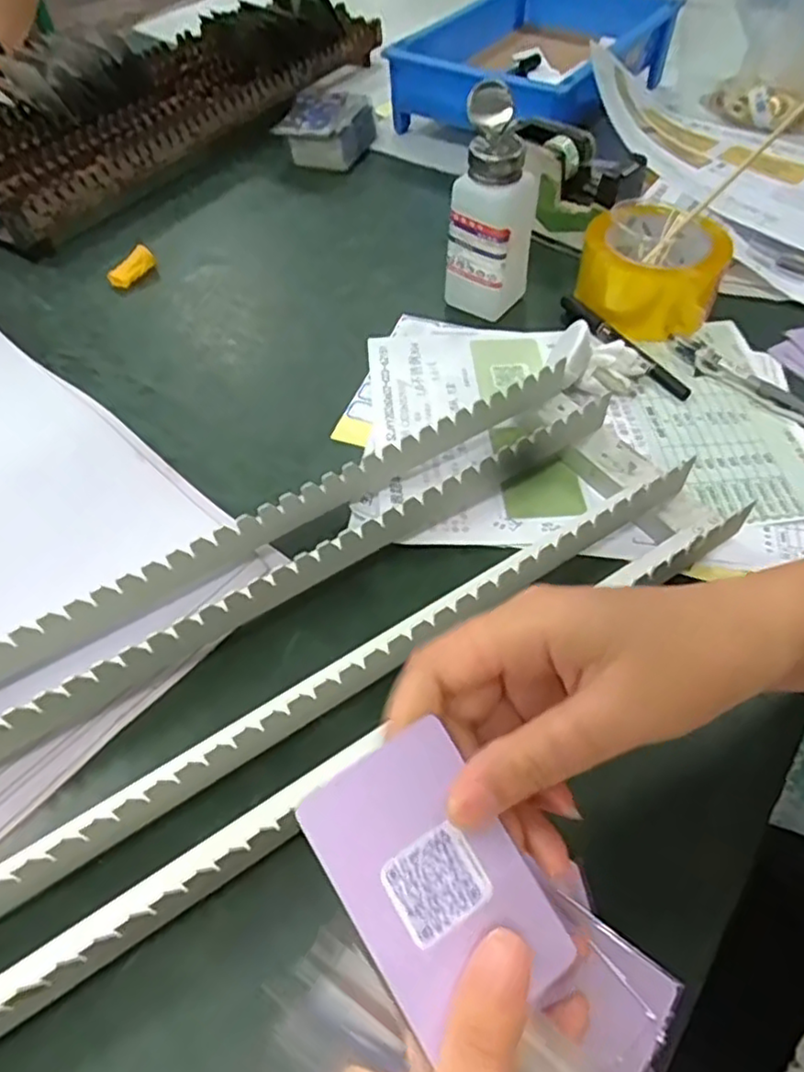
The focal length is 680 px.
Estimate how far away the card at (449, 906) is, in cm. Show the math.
Edge pixels: (389, 741), (543, 1008)
True size ≈ 9.4 cm
Size in the image = sqrt((543 - 389)^2 + (1008 - 741)^2) = 308 px
Depth = focal length * true size / size in the image = 680 * 9.4 / 308 = 20.8 cm
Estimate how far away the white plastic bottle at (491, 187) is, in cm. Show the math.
Edge pixels: (505, 84), (476, 317)
True size ≈ 18.0 cm
Size in the image = sqrt((505 - 476)^2 + (317 - 84)^2) = 235 px
Depth = focal length * true size / size in the image = 680 * 18.0 / 235 = 52.1 cm
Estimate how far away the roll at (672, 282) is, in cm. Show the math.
Edge pixels: (578, 268), (728, 268)
True size ≈ 12.2 cm
Size in the image = 728 - 578 = 150 px
Depth = focal length * true size / size in the image = 680 * 12.2 / 150 = 55.3 cm
